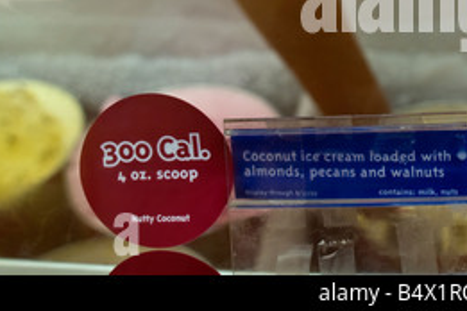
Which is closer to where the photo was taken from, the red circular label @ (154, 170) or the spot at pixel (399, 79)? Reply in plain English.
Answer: Depth-wise, of the red circular label @ (154, 170) and the spot at pixel (399, 79), the nearer is the red circular label @ (154, 170).
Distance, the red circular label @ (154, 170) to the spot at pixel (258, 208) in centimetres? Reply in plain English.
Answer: The distance from the red circular label @ (154, 170) to the spot at pixel (258, 208) is 5.4 centimeters.
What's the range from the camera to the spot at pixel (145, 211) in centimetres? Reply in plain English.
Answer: Along the camera's viewing axis, the spot at pixel (145, 211) is 54.7 centimeters out.
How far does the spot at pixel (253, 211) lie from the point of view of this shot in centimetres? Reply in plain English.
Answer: Seen from the camera, the spot at pixel (253, 211) lies at a depth of 54.9 centimeters.
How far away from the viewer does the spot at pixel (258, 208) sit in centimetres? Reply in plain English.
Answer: The distance between the camera and the spot at pixel (258, 208) comes out to 54.6 centimeters.
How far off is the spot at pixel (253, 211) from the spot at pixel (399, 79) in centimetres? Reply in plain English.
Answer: distance from the spot at pixel (399, 79) to the spot at pixel (253, 211) is roughly 16.6 centimeters
